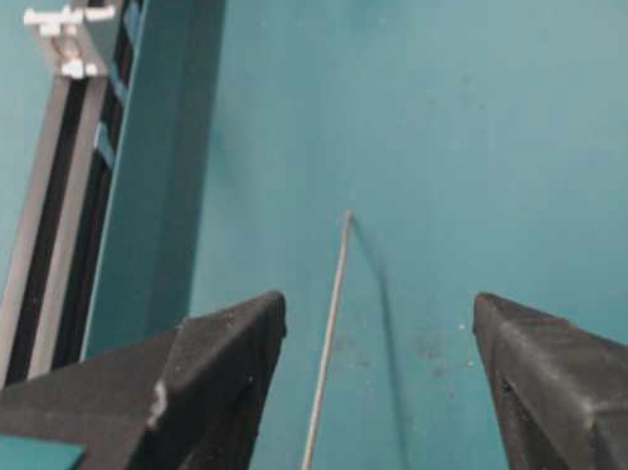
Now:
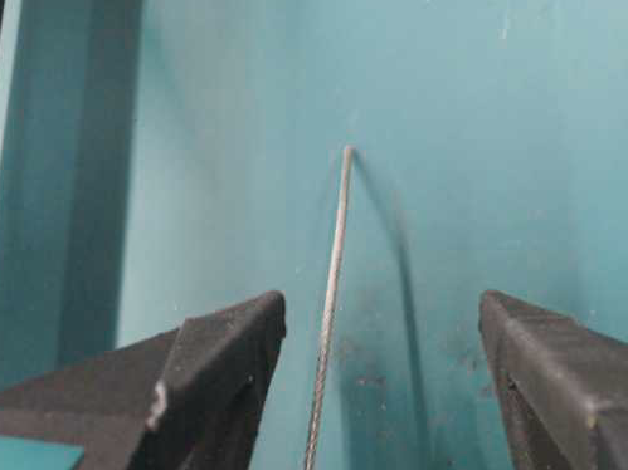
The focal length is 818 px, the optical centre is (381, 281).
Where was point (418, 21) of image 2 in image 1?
[398, 134]
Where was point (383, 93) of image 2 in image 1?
[373, 180]
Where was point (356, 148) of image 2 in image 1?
[354, 215]
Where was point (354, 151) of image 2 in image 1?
[352, 216]
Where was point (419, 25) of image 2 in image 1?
[399, 137]
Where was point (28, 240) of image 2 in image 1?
[124, 272]
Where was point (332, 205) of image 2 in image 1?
[336, 253]
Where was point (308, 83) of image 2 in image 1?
[322, 173]
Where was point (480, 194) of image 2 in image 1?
[438, 248]
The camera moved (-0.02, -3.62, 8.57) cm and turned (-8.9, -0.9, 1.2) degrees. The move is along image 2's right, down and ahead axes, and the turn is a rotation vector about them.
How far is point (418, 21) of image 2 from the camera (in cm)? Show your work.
Match in image 1: (398, 134)
Lens distortion: small
With the camera's turn undone = (398, 134) rotated by (8.9, 0.9, -1.2) degrees = (407, -3)
Parallax in y = -3 - 21 = -24 px
Pixels from centre = -3 - 281 = -284 px
Depth = (focal length * move down - pixels from centre * move ahead) / parallax = (818 * (-3.62) - (-284) * 8.57) / (-24) = (-2961.16 - (-2433.88)) / (-24) = -527.28 / (-24) = 22.0 cm
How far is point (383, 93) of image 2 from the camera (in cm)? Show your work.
Match in image 1: (373, 180)
Lens distortion: small
With the camera's turn undone = (373, 180) rotated by (8.9, 0.9, -1.2) degrees = (382, 47)
Parallax in y = 47 - 93 = -46 px
Pixels from centre = 47 - 281 = -234 px
Depth = (focal length * move down - pixels from centre * move ahead) / parallax = (818 * (-3.62) - (-234) * 8.57) / (-46) = (-2961.16 - (-2005.38)) / (-46) = -955.78 / (-46) = 20.8 cm
